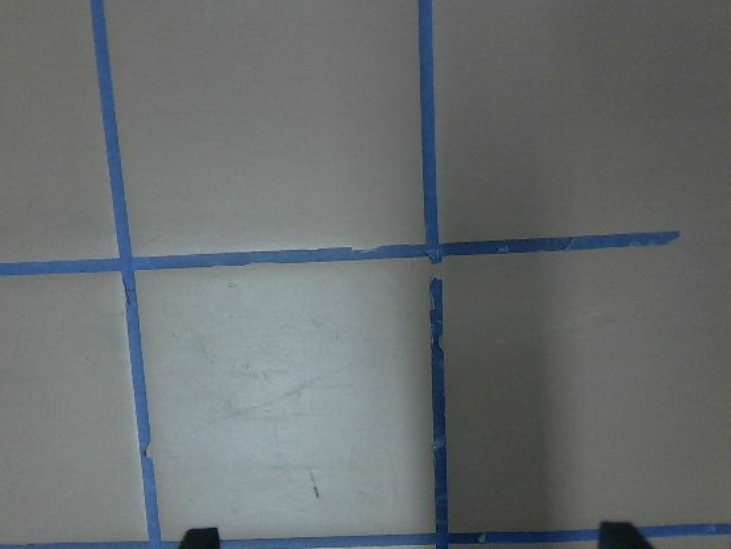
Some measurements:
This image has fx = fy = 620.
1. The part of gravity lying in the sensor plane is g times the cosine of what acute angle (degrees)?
84 degrees
